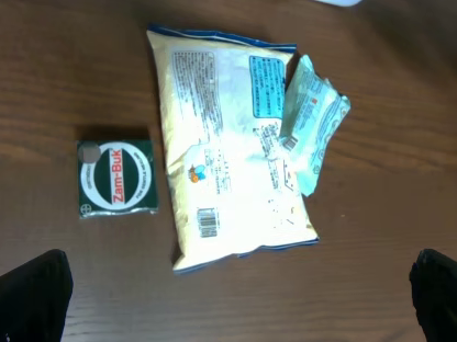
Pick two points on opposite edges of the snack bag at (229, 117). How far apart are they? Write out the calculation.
Real size ≈ 19.4 cm
Edge pixels: (220, 33), (245, 253)
Apparent size = √((245 - 220)² + (253 - 33)²) = 221 px
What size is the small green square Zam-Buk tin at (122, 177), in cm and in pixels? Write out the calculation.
Real size ≈ 5.9 cm
Edge pixels: (79, 179), (154, 177)
Apparent size = √((154 - 79)² + (179 - 177)²) = 75 px
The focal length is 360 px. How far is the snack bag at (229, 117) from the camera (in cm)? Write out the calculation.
Depth = focal length · real size / apparent size = 360 · 19.4 / 221 = 31.6 cm
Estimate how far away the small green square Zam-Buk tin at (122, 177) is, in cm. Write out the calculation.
Depth = focal length · real size / apparent size = 360 · 5.9 / 75 = 28.3 cm
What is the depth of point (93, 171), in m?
0.287
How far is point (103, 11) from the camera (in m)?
0.336
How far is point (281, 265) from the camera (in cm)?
35.6
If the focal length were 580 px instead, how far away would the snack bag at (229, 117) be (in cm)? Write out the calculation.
Depth = focal length · real size / apparent size = 580 · 19.4 / 221 = 50.9 cm
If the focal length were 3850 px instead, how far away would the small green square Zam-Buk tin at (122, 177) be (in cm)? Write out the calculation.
Depth = focal length · real size / apparent size = 3850 · 5.9 / 75 = 302.9 cm
